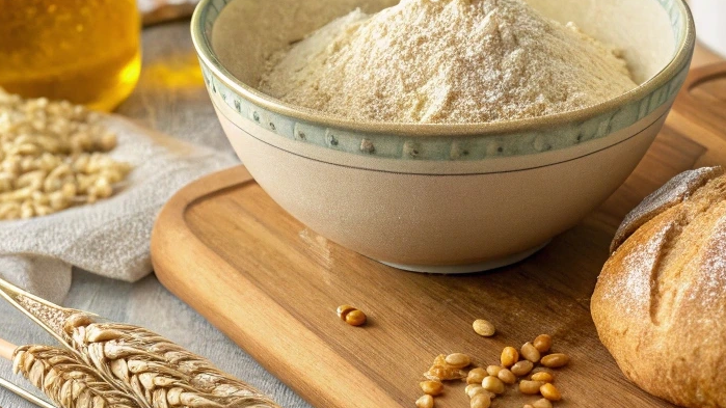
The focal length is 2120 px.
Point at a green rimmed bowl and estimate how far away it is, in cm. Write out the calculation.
Pixel: (439, 161)
Opposite edges: (209, 89), (677, 89)
Size in pixels = 677 - 209 = 468 px
Physical size: about 14.3 cm
Depth = focal length * physical size / size in pixels = 2120 * 14.3 / 468 = 64.8 cm
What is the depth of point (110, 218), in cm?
71.2
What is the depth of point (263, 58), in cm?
70.0
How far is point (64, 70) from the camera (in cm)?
77.4
